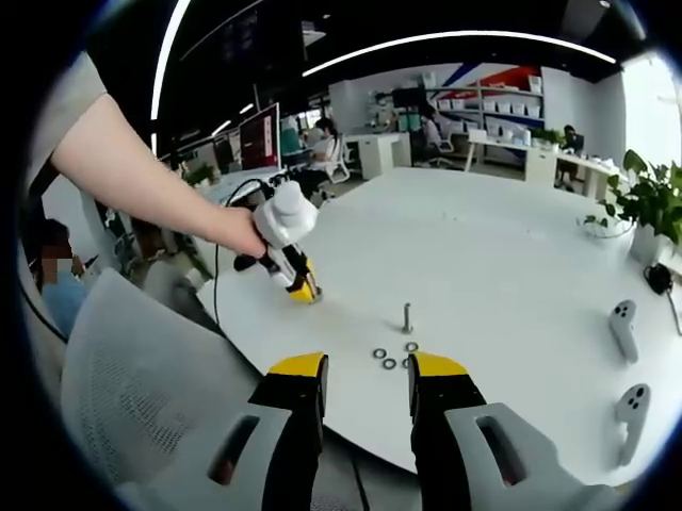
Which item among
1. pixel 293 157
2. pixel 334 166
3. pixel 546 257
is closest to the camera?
pixel 546 257

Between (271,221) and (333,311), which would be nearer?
(271,221)

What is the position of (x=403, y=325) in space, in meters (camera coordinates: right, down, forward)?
(0.071, 0.109, 0.337)

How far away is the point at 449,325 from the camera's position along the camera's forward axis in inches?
12.51

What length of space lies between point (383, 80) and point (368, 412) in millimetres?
6579

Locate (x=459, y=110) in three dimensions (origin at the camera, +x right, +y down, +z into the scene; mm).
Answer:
(2424, -3475, 4155)

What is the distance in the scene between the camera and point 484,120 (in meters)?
3.92

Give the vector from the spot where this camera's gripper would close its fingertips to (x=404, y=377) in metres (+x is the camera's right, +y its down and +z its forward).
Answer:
(0.050, 0.105, 0.134)

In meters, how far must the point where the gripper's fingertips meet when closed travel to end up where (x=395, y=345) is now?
0.20

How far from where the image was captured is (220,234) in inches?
9.68

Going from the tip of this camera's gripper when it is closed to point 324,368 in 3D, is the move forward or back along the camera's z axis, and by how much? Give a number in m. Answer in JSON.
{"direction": "back", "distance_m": 0.033}

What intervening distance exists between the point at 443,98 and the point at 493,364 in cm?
595.3

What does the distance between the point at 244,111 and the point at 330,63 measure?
2387 millimetres

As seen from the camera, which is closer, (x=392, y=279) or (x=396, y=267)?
(x=392, y=279)

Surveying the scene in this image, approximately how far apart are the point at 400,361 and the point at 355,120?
6.31 m

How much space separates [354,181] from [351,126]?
2785 millimetres

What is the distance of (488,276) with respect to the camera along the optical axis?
38.8 cm

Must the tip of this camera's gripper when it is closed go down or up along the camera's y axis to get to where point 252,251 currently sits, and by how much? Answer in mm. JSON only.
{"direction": "up", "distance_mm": 61}

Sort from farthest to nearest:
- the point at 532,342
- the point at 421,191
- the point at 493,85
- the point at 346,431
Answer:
the point at 493,85, the point at 421,191, the point at 532,342, the point at 346,431

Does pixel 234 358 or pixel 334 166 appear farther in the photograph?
pixel 334 166

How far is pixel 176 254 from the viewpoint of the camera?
272.2cm

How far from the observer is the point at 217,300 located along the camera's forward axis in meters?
0.45

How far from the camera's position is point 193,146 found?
13.253 feet

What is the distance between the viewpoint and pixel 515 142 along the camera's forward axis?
221.9 cm

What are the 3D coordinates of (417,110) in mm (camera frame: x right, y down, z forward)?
(1114, -2749, 3510)

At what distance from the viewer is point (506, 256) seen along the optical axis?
42.6 cm

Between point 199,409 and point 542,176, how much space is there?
3.31 metres
